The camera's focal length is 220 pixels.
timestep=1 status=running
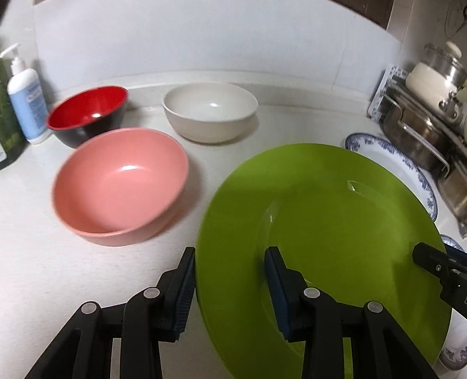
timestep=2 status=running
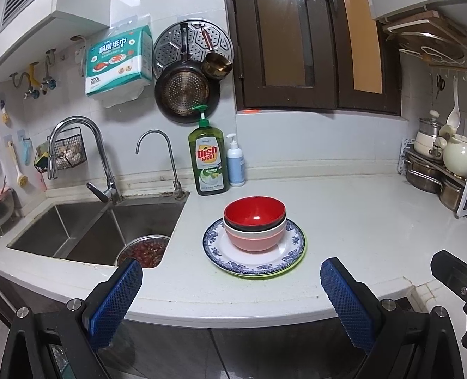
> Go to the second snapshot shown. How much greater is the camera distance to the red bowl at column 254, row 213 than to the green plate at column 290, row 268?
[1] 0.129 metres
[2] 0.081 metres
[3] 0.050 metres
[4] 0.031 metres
2
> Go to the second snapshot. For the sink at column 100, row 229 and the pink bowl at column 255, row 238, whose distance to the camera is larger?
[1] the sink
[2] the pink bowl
1
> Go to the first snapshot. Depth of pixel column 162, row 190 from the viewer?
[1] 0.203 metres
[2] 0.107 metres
1
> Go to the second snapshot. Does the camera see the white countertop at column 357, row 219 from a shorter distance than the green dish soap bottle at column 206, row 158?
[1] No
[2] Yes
2
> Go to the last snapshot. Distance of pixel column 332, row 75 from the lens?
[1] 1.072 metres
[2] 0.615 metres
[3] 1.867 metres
2
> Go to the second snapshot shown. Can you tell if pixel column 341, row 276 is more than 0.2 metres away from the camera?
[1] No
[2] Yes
1
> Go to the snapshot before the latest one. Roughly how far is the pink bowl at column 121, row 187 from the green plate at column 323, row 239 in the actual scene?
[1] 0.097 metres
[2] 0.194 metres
2
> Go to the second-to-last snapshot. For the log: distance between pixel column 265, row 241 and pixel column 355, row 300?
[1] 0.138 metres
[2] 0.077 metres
2
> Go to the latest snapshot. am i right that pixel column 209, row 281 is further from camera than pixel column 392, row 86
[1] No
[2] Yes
1
